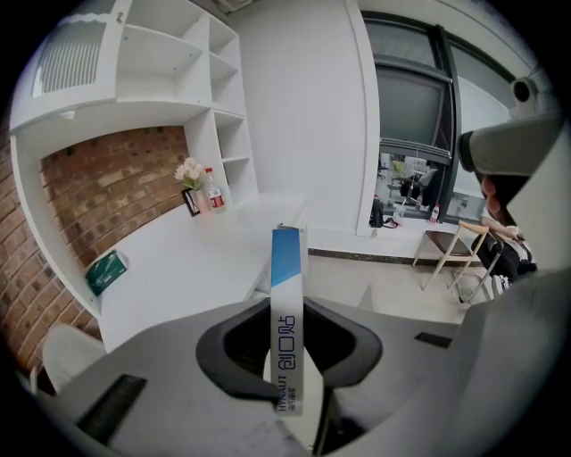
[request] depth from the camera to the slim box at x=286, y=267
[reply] 9.6 cm
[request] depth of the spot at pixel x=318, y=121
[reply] 82.6 cm
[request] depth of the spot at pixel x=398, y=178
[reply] 109.5 cm
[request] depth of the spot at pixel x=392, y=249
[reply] 109.7 cm
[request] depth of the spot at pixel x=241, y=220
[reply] 55.6 cm
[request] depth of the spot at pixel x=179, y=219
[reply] 61.1 cm
